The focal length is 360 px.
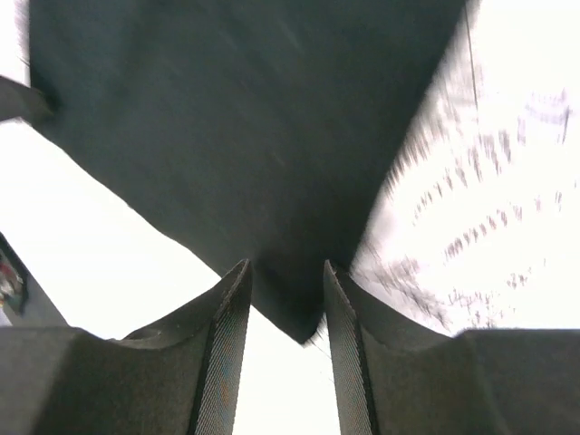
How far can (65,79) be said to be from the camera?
0.755 feet

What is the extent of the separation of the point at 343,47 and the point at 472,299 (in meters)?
0.100

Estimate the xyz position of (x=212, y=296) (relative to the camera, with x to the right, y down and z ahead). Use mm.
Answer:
(-23, 22, 103)

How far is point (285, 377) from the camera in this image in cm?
18.8

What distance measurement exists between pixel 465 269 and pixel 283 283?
0.077 m

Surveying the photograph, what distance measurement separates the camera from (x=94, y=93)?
215 mm

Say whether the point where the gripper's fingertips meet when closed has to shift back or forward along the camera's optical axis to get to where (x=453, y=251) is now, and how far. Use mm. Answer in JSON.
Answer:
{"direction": "back", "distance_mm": 25}

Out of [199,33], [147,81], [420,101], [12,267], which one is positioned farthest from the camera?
[12,267]

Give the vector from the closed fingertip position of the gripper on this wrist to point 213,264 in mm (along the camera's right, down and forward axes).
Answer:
(-39, 4, 40)

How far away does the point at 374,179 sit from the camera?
0.430ft

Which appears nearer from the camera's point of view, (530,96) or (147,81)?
(530,96)

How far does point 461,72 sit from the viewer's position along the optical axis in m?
0.111

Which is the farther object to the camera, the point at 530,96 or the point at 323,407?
the point at 323,407

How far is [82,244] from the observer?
0.936ft

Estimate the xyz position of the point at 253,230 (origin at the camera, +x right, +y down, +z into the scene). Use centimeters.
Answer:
(-1.7, 0.4, 16.4)

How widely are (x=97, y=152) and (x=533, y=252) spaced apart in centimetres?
24.0

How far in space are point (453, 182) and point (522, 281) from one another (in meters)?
0.039

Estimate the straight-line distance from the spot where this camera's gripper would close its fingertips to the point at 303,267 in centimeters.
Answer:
0.9

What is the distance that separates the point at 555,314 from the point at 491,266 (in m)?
0.023

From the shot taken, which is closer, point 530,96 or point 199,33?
point 530,96

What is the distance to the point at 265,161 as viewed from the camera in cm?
15.2

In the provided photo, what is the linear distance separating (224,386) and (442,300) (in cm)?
8.4

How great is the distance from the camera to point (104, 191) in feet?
0.810

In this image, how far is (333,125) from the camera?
13.2 centimetres

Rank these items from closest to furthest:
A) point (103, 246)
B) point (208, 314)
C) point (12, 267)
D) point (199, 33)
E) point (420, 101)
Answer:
point (208, 314) → point (420, 101) → point (199, 33) → point (103, 246) → point (12, 267)

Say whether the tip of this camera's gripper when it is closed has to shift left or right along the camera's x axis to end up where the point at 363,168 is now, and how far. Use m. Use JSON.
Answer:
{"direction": "right", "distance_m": 0.028}

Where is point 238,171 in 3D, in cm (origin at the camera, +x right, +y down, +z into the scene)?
(-2.3, -2.2, 16.0)
